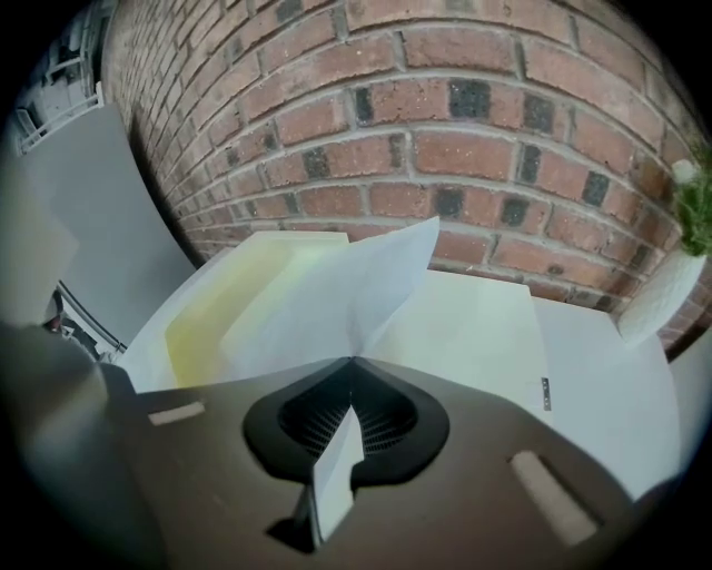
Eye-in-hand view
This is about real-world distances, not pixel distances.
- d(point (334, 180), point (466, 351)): 27.8 cm
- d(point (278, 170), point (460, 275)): 34.0 cm
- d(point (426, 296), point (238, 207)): 43.4 cm
